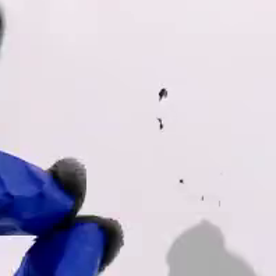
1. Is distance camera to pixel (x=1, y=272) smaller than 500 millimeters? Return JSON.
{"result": true}
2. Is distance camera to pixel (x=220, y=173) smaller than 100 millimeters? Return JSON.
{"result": false}
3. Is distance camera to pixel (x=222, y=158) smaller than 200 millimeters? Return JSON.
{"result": true}
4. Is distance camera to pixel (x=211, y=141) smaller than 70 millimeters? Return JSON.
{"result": false}
